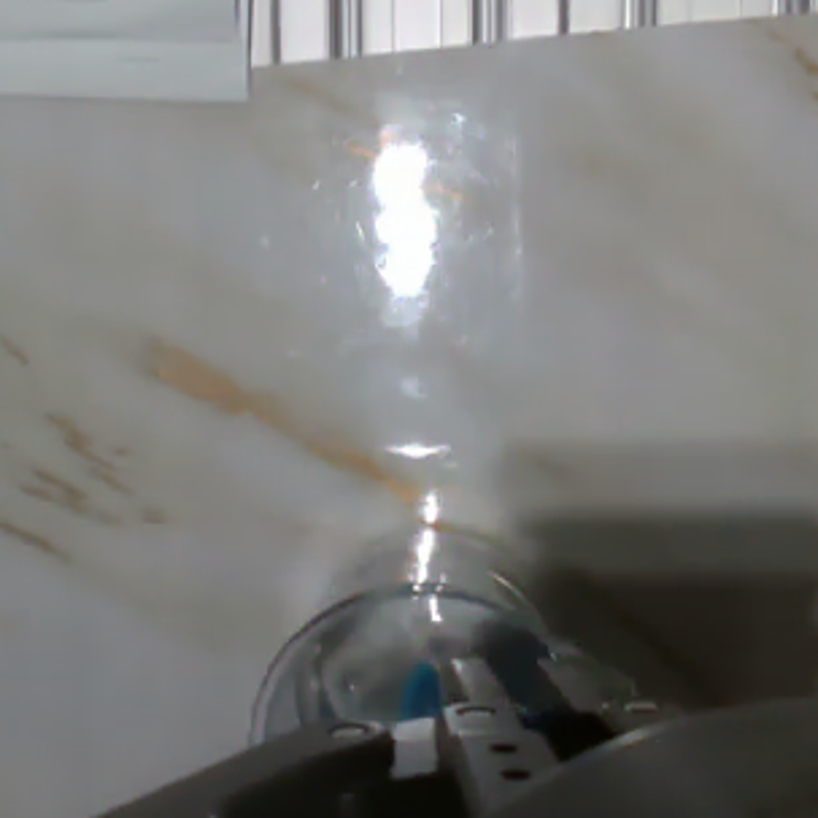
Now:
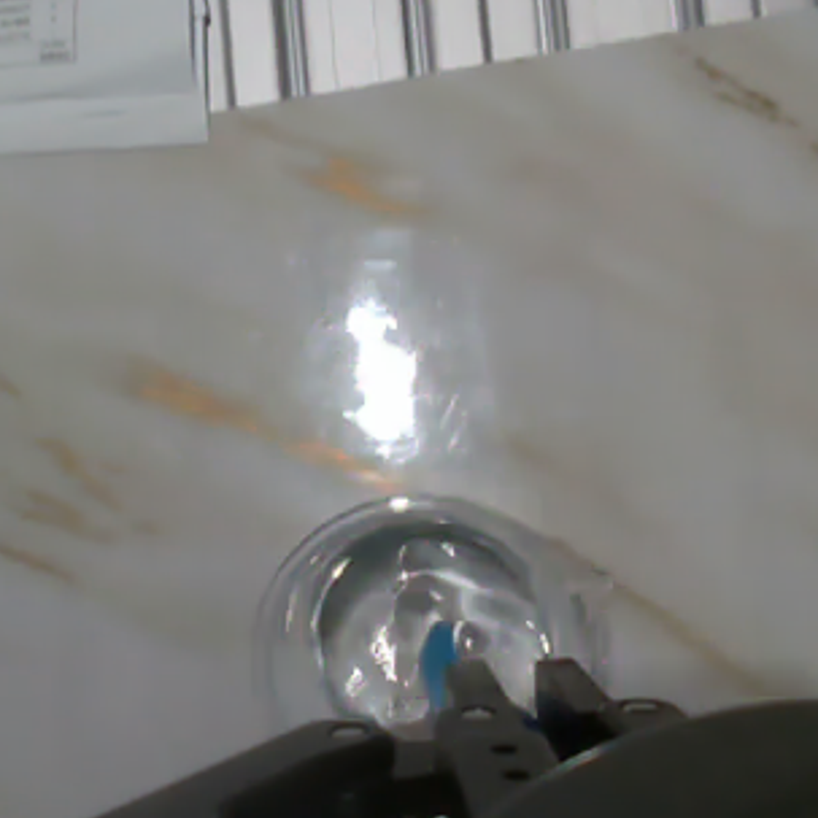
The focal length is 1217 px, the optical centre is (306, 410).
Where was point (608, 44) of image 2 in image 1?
[698, 23]
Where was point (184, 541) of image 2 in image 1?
[194, 532]
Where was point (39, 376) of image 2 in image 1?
[50, 345]
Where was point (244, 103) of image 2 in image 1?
[289, 59]
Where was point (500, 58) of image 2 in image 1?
[577, 28]
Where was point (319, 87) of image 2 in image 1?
[374, 46]
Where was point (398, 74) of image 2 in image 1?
[462, 37]
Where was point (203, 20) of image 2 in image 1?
out of view
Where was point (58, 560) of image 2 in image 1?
[61, 539]
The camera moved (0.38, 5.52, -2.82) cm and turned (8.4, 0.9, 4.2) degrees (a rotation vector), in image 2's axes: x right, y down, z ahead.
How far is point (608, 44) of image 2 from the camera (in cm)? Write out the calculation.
Match in image 1: (698, 23)
Lens distortion: small
Corrected for the turn = (698, 23) rotated by (-8.4, -0.9, -4.2) degrees = (642, 188)
Shift in y = 188 − 44 = 144 px
Pixels from centre = 188 − 410 = -222 px
Depth = (focal length × move down − pixels from centre × move ahead) ÷ shift = (1217 × 5.52 − (-222) × (-2.82)) ÷ 144 = (6717.84 − 626.04) ÷ 144 = 6091.8 ÷ 144 = 42.3 cm
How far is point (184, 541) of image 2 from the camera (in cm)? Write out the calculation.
Match in image 1: (194, 532)
Lens distortion: small
Corrected for the turn = (194, 532) rotated by (-8.4, -0.9, -4.2) degrees = (188, 725)
Shift in y = 725 − 541 = 184 px
Pixels from centre = 725 − 410 = 315 px
Depth = (focal length × move down − pixels from centre × move ahead) ÷ shift = (1217 × 5.52 − 315 × (-2.82)) ÷ 184 = (6717.84 − (-888.3)) ÷ 184 = 7606.14 ÷ 184 = 41.3 cm
